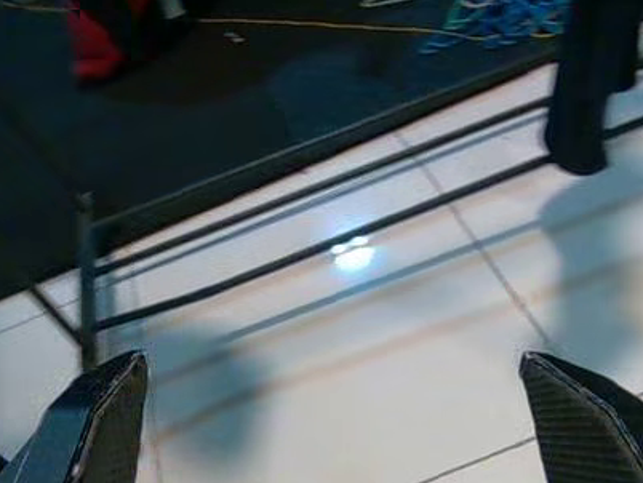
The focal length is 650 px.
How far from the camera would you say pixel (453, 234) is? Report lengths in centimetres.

101.1 centimetres

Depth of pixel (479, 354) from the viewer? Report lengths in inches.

34.0 inches

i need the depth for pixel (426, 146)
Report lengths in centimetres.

119.0 centimetres

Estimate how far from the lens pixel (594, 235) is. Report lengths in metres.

0.955 metres

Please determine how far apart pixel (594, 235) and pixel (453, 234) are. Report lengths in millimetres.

197 millimetres

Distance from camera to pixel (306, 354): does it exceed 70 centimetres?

yep

